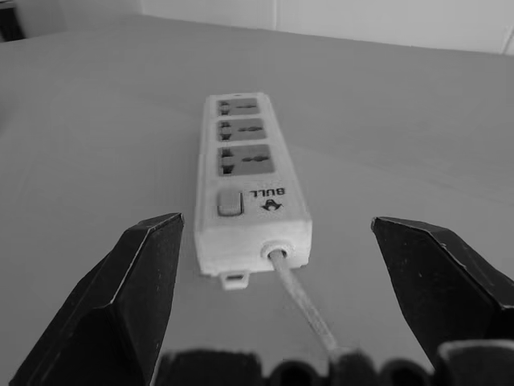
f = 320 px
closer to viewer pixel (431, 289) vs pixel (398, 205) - Pixel (431, 289).
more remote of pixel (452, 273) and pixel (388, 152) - Pixel (388, 152).
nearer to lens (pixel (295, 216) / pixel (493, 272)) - Pixel (493, 272).
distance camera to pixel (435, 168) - 287 mm.
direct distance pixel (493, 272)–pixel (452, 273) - 8 mm.
